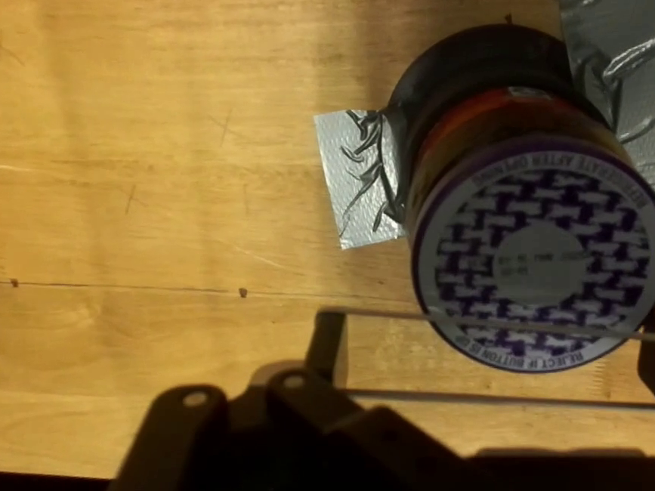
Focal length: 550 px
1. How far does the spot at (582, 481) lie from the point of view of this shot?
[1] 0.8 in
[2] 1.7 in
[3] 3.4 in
3
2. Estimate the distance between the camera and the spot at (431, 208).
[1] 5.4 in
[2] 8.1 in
1
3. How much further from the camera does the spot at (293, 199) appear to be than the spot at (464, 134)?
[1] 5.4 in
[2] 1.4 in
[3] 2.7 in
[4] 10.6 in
1
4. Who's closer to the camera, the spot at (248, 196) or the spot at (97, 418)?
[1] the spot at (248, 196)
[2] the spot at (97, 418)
1
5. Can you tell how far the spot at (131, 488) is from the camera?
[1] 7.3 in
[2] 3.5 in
2
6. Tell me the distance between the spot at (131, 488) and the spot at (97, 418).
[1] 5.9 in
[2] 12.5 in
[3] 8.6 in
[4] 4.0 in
2
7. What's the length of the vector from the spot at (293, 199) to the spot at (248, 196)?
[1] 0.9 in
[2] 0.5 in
1
